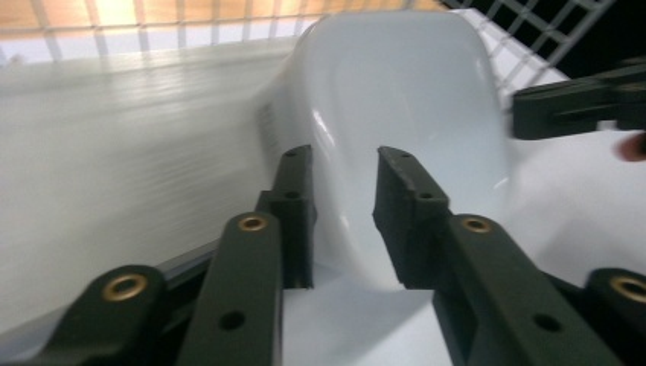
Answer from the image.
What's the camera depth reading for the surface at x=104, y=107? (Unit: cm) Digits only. 19.0
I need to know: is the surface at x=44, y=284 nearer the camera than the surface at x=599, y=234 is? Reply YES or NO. YES
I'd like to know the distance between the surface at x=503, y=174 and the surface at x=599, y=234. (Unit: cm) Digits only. 15.8
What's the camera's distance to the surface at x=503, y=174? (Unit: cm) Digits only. 18.1
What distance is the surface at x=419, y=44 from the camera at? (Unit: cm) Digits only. 15.7
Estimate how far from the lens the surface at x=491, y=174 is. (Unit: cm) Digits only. 17.7
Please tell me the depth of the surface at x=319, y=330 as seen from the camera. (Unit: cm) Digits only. 16.0
